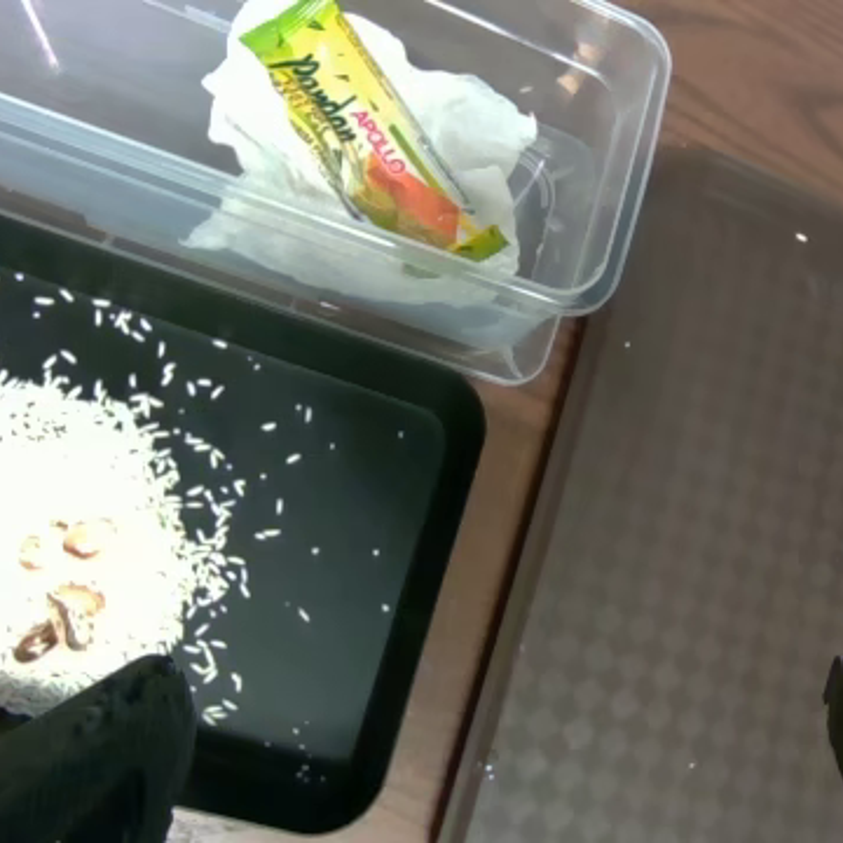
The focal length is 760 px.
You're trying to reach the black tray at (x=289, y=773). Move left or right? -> left
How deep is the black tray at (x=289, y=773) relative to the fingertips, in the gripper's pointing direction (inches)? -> 5.7
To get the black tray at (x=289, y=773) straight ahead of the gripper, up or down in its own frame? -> down
